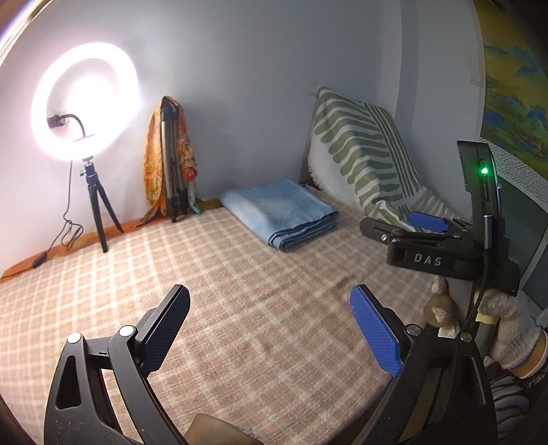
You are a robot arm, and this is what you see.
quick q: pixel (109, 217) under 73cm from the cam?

yes

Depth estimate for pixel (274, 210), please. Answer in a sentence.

Pixel (274, 210) sits 54.5cm from the camera.

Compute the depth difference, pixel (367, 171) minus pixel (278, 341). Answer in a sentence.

The range offset of pixel (367, 171) beyond pixel (278, 341) is 36.4cm.

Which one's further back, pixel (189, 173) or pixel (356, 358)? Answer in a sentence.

Given pixel (189, 173) and pixel (356, 358), the farther one from the lens is pixel (189, 173).

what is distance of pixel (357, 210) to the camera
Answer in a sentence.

Pixel (357, 210) sits 65.2cm from the camera.

